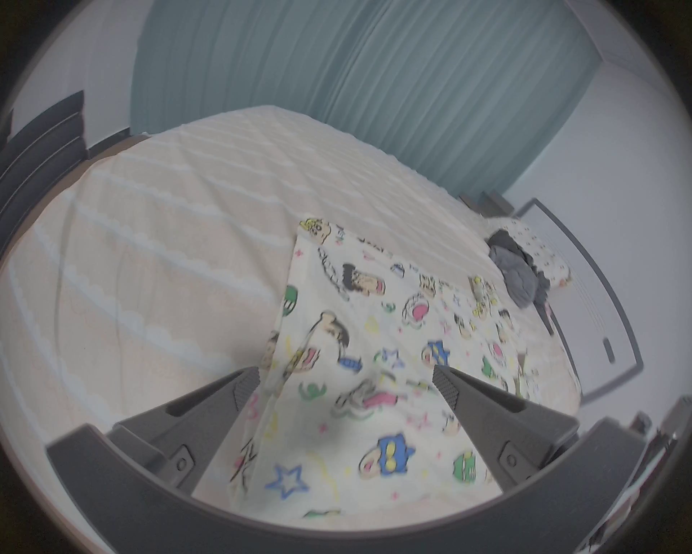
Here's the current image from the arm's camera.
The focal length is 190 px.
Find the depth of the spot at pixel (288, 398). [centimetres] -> The depth is 11.9 cm.
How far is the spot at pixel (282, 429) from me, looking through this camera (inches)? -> The depth is 4.0 in.
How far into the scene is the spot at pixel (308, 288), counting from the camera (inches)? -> 7.2 in or so.
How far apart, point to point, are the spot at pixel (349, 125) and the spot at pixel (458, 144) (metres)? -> Just about 0.824 m.
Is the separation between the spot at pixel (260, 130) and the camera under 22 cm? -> no
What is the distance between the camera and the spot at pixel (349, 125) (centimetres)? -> It's 101.9 cm away.
